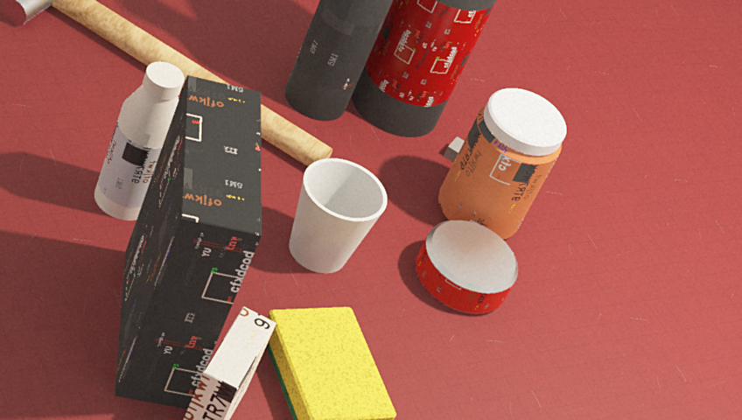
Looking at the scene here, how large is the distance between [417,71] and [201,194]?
1.418 ft

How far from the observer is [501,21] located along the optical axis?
1.837 meters

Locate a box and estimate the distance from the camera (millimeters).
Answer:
(191, 242), 1197 millimeters

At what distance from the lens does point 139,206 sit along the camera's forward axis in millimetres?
1434

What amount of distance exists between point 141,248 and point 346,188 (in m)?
0.219

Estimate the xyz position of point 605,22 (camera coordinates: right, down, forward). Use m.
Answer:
(0.256, -0.204, 1.904)

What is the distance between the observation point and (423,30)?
5.119 feet

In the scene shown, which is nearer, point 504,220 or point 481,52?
point 504,220

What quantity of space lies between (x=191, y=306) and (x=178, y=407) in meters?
0.111

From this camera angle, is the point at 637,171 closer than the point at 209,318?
No

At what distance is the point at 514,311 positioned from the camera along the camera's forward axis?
1.521 metres

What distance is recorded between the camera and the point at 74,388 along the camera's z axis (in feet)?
4.254

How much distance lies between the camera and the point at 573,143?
1.726 meters

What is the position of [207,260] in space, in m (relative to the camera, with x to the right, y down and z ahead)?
(-0.113, 0.035, 1.210)

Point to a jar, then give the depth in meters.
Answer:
(503, 161), 1.507 meters

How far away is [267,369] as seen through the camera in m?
1.375

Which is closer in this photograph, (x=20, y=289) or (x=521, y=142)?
(x=20, y=289)

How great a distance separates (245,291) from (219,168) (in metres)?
0.221

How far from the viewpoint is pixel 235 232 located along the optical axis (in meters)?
1.192
